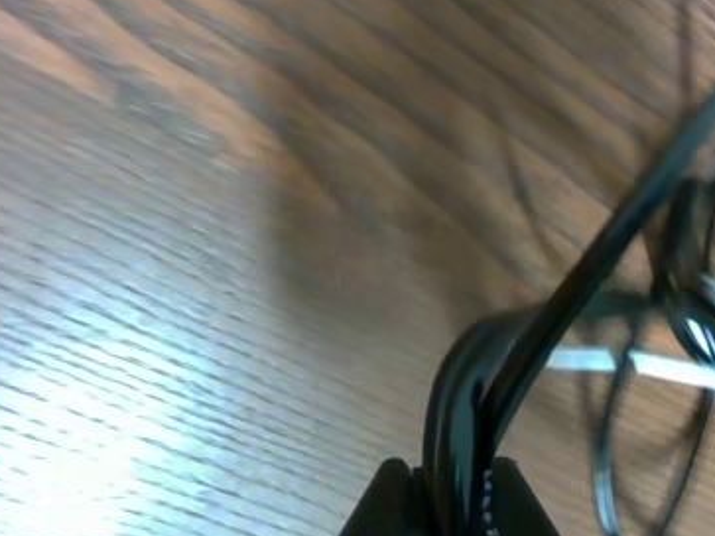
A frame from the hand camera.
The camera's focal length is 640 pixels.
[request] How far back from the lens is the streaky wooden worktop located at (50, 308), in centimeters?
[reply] 16.6 cm
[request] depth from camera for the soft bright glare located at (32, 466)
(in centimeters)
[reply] 17.1 cm
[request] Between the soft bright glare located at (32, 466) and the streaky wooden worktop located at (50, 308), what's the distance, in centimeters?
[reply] 4.0 cm
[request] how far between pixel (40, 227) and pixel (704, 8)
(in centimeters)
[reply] 18.8 cm
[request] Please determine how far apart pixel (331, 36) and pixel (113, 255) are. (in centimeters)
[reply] 7.7 cm
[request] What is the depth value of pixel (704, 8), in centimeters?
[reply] 17.5 cm
